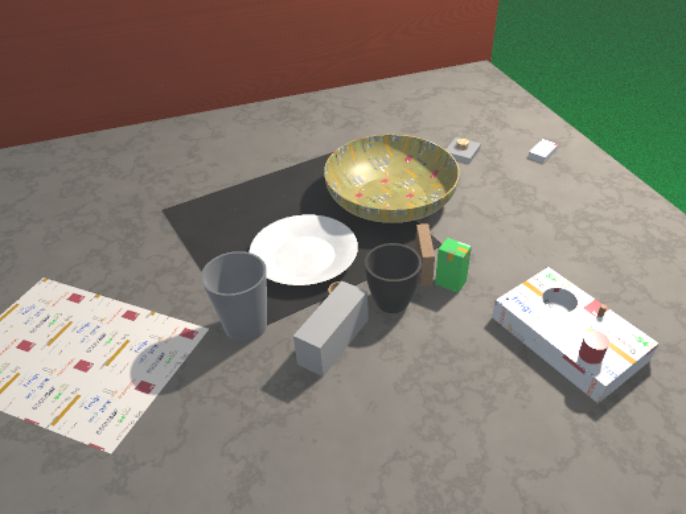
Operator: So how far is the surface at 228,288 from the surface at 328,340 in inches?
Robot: 6.9 in
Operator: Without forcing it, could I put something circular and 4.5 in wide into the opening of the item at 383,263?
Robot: No
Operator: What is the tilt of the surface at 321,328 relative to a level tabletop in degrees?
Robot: 0°
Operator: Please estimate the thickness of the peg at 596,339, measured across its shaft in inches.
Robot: 1.2 in
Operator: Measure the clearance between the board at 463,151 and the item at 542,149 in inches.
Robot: 3.8 in
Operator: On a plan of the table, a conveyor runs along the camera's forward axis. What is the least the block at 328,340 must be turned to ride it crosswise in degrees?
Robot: 58°
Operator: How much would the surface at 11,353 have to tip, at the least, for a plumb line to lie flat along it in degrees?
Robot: 90°
